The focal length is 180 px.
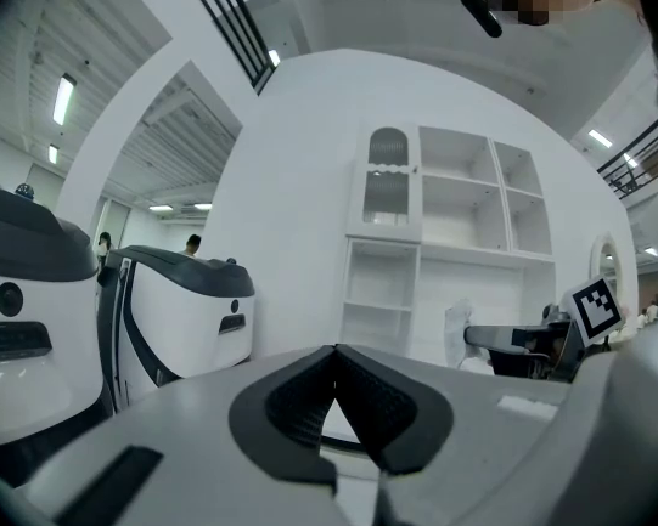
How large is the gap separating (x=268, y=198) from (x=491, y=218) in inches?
51.81

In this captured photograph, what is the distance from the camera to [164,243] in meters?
4.43

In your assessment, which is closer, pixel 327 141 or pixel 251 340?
pixel 251 340

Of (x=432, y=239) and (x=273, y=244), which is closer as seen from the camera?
(x=432, y=239)

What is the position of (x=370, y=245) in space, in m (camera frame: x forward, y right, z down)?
(0.758, 0.174, -0.071)

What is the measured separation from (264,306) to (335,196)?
2.562ft

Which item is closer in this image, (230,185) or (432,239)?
(432,239)

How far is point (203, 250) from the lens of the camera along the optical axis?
1250 millimetres

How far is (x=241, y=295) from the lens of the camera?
0.73m

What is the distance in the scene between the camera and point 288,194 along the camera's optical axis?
113.5cm

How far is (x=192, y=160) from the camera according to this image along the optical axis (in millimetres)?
2417

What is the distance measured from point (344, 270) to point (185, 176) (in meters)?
4.09

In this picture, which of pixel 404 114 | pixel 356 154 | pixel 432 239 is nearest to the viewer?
pixel 356 154

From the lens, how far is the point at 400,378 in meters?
0.07

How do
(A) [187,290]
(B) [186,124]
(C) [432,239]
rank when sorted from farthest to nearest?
1. (B) [186,124]
2. (C) [432,239]
3. (A) [187,290]

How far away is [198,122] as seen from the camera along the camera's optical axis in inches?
63.03

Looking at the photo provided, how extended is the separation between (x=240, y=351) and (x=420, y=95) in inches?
82.27

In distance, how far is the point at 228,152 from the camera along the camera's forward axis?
2210mm

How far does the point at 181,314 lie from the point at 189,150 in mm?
3015

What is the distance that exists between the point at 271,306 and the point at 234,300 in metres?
0.37

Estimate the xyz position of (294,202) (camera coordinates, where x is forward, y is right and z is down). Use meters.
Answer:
(1.113, -0.218, -0.384)

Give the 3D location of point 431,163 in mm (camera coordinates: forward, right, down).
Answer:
(935, 624, -606)

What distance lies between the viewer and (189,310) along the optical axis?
0.50 meters
